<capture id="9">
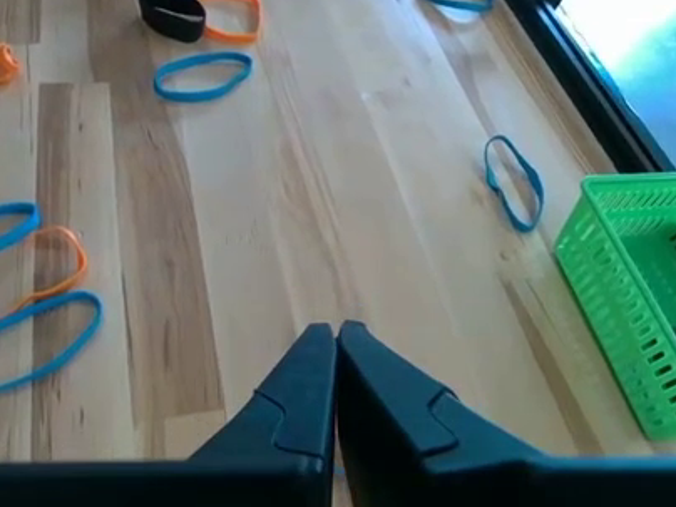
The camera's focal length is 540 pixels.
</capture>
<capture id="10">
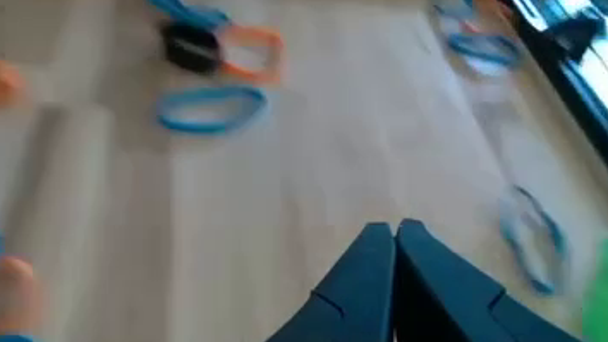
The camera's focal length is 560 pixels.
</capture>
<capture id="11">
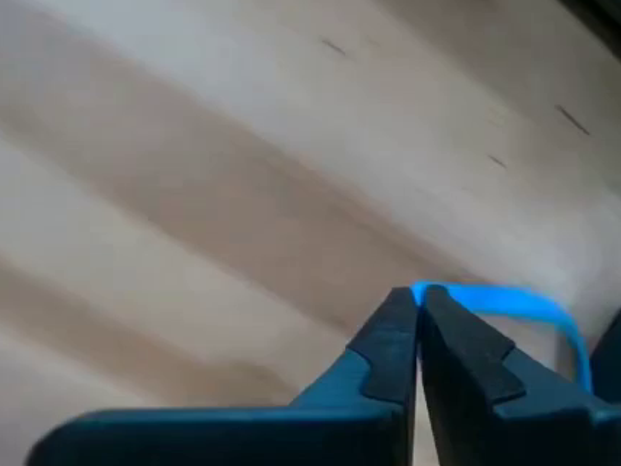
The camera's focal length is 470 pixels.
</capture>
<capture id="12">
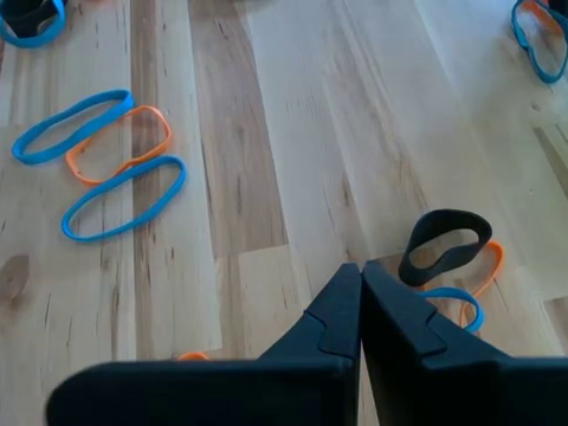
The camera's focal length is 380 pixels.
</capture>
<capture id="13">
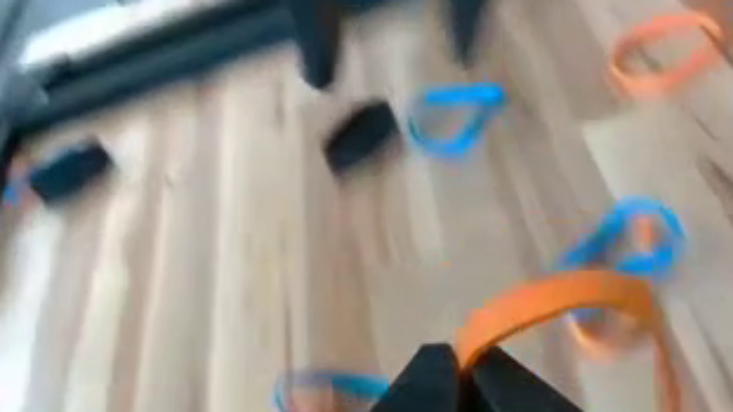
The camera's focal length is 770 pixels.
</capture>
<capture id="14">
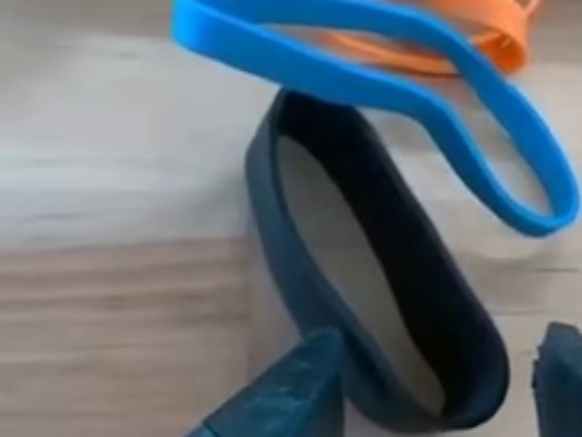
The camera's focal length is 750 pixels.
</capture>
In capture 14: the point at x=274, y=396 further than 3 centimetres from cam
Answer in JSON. {"result": true}
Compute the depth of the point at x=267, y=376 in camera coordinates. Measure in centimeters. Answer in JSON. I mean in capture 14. {"result_cm": 8.5}
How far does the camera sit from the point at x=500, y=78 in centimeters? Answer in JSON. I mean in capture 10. {"result_cm": 47.5}
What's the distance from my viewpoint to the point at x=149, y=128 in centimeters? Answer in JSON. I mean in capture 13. {"result_cm": 58.8}
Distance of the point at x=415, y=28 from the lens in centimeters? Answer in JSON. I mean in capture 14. {"result_cm": 12.5}
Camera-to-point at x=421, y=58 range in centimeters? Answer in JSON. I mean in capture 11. {"result_cm": 10.6}
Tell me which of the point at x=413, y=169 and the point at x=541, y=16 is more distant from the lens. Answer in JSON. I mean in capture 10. {"result": "point at x=541, y=16"}
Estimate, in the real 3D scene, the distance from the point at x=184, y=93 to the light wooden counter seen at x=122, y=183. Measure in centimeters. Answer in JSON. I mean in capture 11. {"result_cm": 2.6}
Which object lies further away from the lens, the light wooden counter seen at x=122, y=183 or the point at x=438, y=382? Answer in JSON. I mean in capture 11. {"result": "light wooden counter seen at x=122, y=183"}
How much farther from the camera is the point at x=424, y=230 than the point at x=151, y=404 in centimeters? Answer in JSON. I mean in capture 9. {"result_cm": 10.0}
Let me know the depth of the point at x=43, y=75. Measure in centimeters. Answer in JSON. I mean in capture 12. {"result_cm": 28.5}
